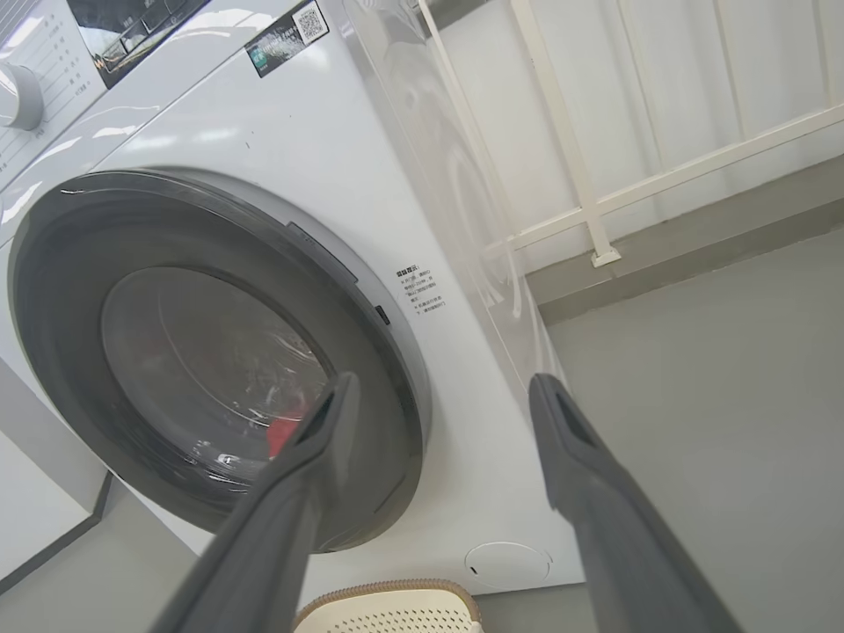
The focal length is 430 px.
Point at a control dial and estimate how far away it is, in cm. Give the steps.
Position in the image: (13, 94)
Opposite edges: (14, 64), (16, 128)
Size in pixels = √((16 − 14)² + (128 − 64)²) = 64 px
Actual size ≈ 5.3 cm
Depth = focal length × actual size ÷ size in pixels = 430 × 5.3 ÷ 64 = 35.6 cm
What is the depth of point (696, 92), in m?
1.09
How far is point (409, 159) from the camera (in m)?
0.36
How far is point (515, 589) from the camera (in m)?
0.59
